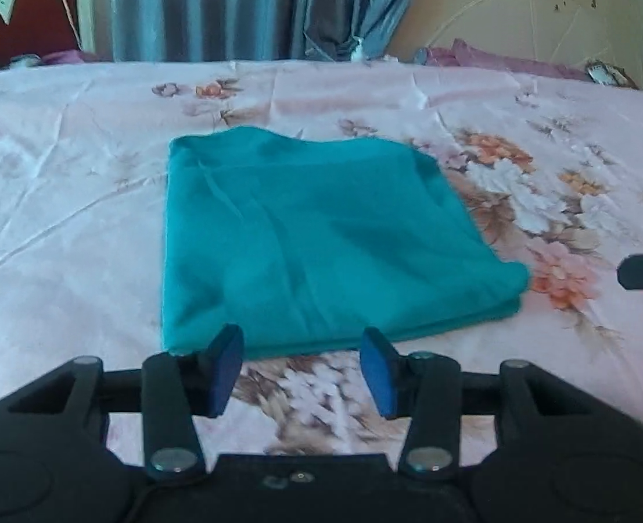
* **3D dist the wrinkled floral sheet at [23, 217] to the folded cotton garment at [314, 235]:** 271 mm
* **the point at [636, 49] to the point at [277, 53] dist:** 2182 mm
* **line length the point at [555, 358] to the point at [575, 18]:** 2272 mm
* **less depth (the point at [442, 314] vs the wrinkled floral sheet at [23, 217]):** the point at [442, 314]
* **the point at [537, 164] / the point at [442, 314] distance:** 350 mm
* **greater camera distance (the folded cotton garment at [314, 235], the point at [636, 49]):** the point at [636, 49]
